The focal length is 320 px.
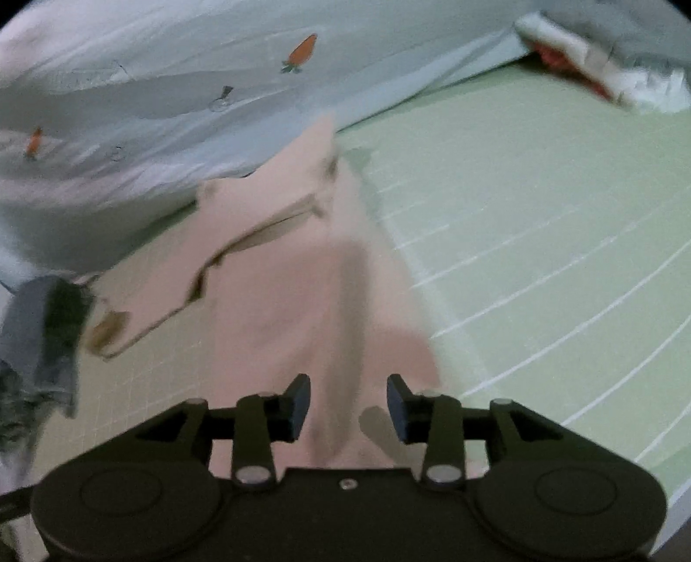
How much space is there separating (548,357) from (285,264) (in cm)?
22.5

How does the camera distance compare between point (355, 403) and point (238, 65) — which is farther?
point (238, 65)

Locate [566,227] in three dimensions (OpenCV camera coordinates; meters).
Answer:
(0.174, -0.045, 0.210)

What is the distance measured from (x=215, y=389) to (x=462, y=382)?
17.9cm

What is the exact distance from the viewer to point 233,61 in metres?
0.359

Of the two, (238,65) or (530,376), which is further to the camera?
(238,65)

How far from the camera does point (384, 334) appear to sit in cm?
20.6

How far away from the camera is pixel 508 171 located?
27.7 centimetres

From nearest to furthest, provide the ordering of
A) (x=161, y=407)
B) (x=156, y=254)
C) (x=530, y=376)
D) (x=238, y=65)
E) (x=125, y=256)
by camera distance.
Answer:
(x=530, y=376), (x=161, y=407), (x=238, y=65), (x=156, y=254), (x=125, y=256)

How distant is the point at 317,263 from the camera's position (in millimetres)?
274

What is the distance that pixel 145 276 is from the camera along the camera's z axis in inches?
16.52

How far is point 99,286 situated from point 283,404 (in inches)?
24.25

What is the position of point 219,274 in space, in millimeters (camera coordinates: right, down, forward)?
(-133, -8, 325)

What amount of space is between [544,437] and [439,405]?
32mm

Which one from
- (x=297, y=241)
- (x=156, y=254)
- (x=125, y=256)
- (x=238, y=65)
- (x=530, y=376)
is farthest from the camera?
(x=125, y=256)

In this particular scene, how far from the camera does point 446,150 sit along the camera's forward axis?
1.109 ft

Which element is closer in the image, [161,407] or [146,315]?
[161,407]

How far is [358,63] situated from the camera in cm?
43.0

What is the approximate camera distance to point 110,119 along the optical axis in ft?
1.155

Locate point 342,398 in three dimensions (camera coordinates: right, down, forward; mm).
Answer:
(-2, 69, 183)

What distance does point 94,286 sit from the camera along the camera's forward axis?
51.5 cm

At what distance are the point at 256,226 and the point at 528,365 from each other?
27.3 cm

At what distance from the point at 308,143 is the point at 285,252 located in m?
0.146
